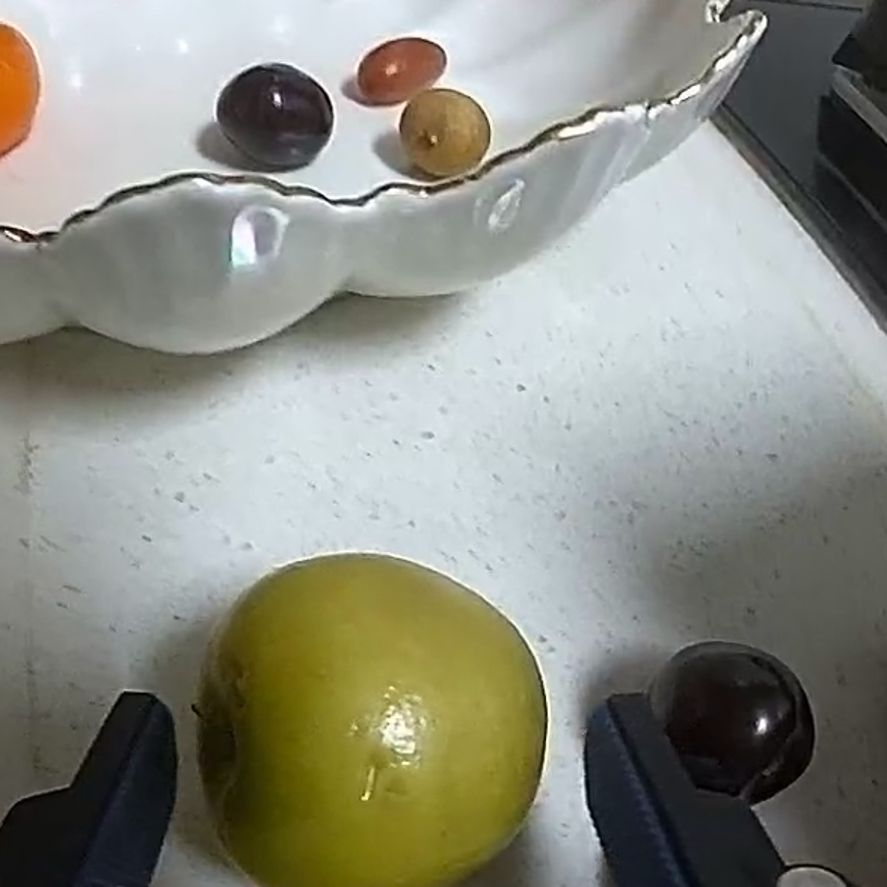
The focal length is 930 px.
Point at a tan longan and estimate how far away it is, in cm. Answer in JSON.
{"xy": [444, 133], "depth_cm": 21.1}
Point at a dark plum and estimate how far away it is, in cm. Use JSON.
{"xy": [273, 115], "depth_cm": 21.0}
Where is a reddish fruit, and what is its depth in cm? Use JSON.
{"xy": [402, 70], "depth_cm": 23.9}
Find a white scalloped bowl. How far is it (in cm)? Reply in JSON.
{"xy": [150, 266], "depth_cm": 12.8}
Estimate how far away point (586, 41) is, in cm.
24.3
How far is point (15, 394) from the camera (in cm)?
18.9
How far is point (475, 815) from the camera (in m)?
0.106
